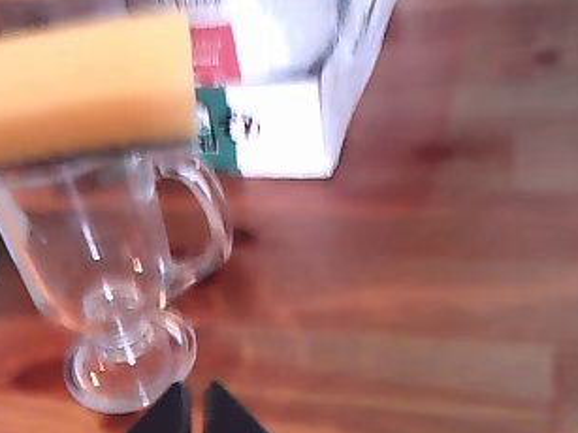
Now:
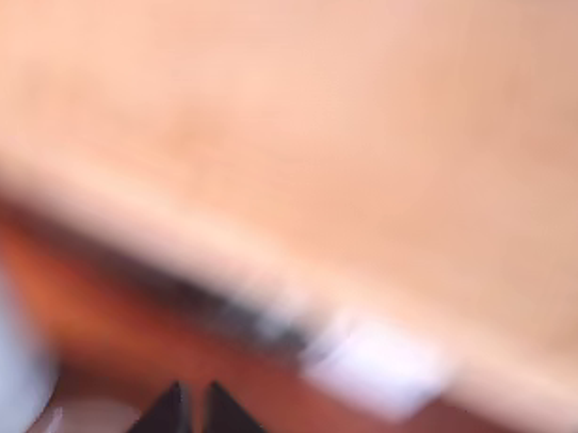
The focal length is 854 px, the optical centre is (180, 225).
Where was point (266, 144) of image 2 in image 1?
out of view
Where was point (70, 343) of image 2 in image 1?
hidden
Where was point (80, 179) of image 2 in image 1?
out of view
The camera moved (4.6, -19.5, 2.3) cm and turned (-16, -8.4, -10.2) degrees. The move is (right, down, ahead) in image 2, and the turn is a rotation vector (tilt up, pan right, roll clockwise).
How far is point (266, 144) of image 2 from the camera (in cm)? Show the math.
In image 1: out of view, so can't triangulate
Depth ≈ 28.3 cm
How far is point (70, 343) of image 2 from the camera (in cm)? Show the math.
In image 1: hidden, so can't triangulate
Depth ≈ 41.9 cm
